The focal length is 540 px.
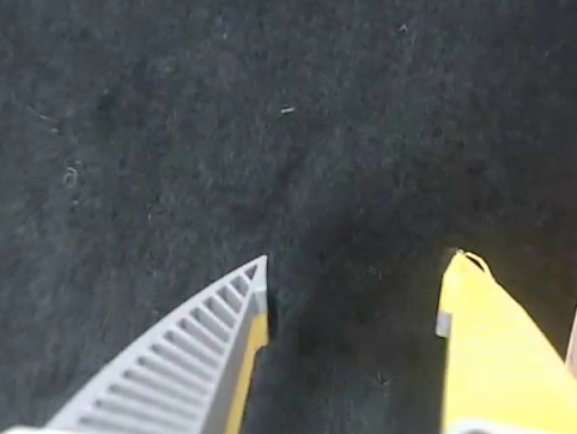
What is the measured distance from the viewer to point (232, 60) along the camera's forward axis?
0.499 feet

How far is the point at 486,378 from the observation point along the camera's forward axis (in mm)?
89

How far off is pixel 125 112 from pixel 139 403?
9.0 centimetres

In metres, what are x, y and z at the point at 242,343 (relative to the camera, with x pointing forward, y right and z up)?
(0.107, -0.009, -0.024)

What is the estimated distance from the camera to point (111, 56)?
152 millimetres

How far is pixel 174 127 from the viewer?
152 mm

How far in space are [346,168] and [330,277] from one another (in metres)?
0.031

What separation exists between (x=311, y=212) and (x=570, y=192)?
0.074m

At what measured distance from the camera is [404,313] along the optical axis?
0.505ft

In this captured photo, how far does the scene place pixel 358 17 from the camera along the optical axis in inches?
6.00

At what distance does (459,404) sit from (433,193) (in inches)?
3.13

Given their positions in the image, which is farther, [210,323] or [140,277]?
[140,277]

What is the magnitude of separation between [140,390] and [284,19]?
0.350ft

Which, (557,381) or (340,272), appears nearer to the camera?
(557,381)

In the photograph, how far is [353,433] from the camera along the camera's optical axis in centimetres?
15.4

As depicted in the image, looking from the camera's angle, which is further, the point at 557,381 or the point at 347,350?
the point at 347,350

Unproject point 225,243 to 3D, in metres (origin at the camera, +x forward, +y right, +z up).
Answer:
(0.153, -0.018, -0.007)

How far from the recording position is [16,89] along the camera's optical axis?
15.1 centimetres

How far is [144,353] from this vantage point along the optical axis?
97mm

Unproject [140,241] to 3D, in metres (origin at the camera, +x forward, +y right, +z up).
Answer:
(0.152, -0.041, -0.007)

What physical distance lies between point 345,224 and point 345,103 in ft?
0.113
